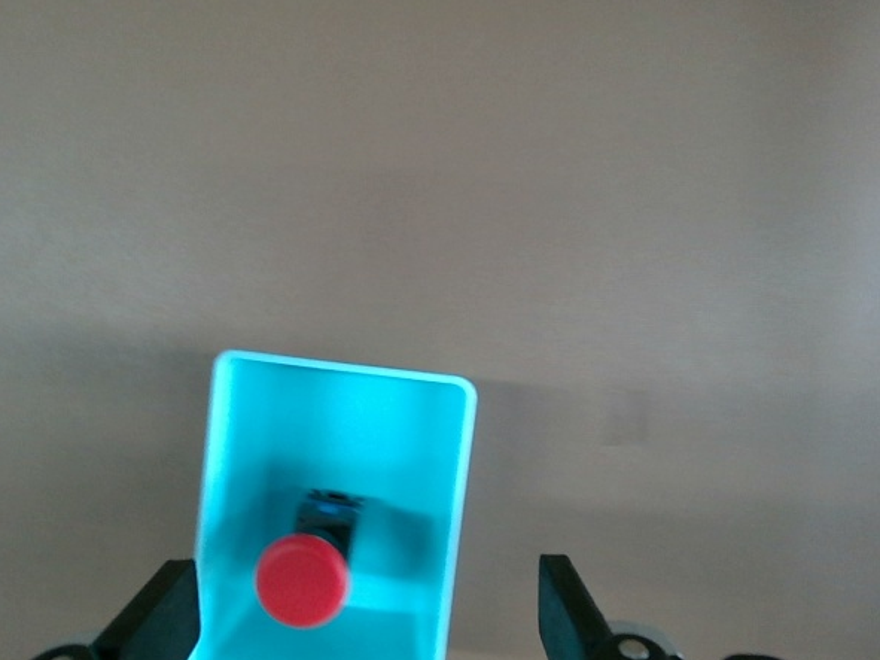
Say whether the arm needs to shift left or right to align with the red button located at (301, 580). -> left
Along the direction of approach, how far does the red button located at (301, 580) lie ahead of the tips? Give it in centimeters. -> roughly 6.4 cm
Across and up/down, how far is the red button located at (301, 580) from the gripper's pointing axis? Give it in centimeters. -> 3.3 cm to the left, 3.5 cm down
